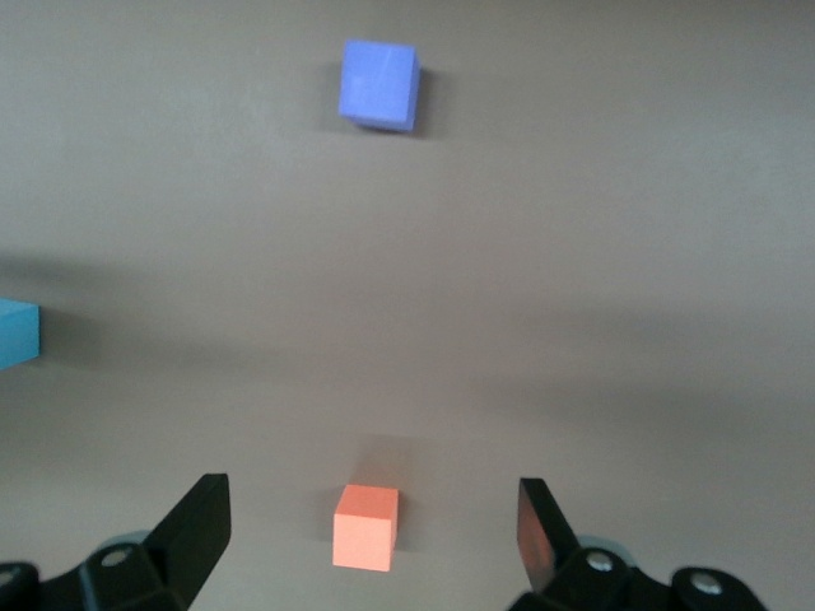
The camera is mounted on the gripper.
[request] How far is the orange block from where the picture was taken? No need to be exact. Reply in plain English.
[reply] Maybe 511 mm.
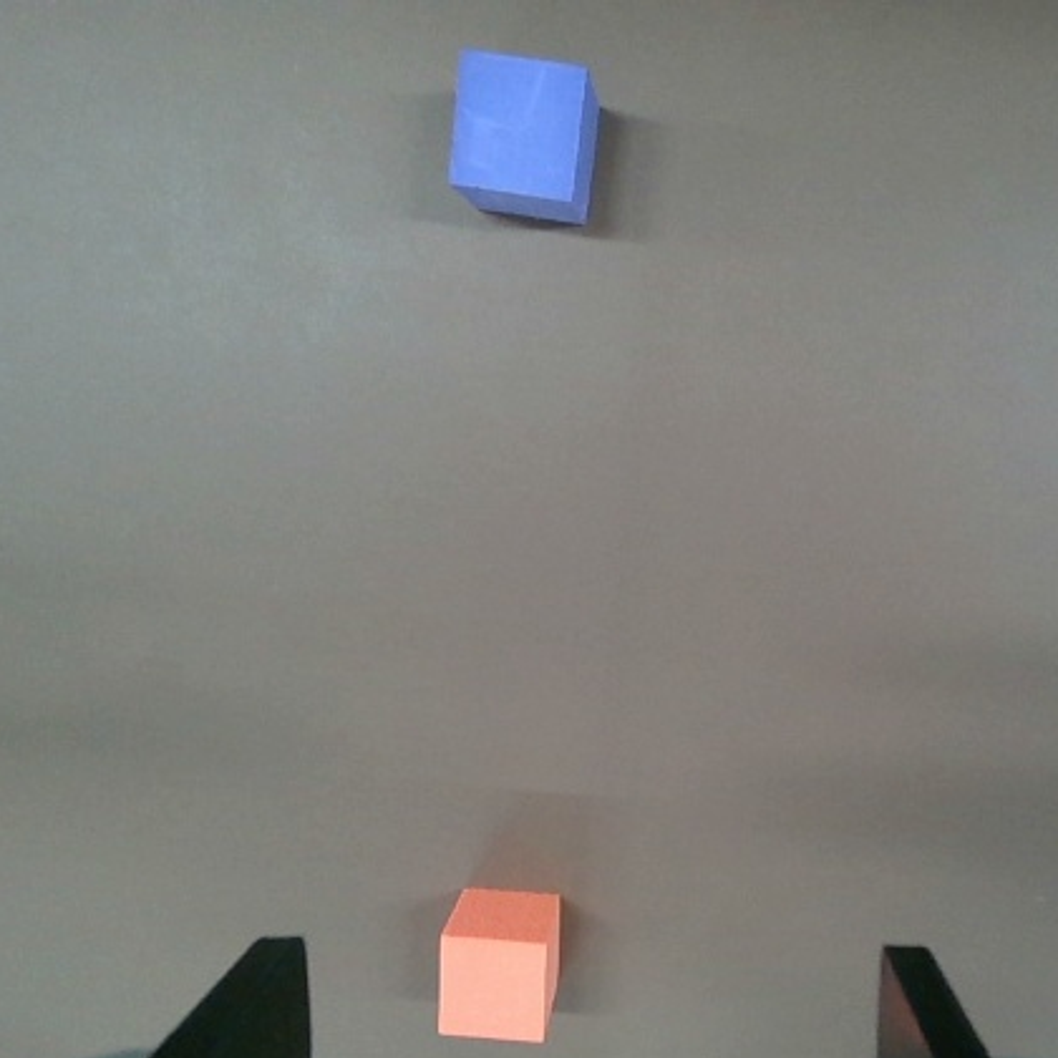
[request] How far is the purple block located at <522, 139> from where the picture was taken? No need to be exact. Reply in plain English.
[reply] Maybe 453 mm.
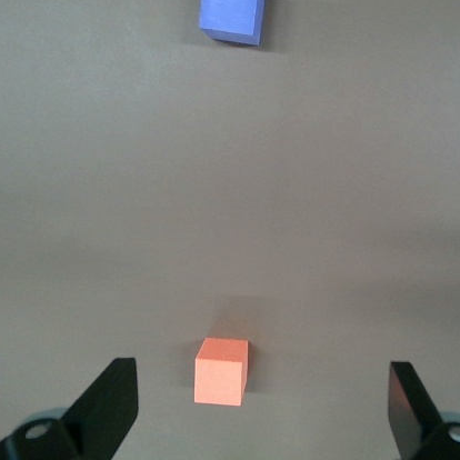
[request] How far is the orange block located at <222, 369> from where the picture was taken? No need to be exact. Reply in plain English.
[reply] Maybe 544 mm.
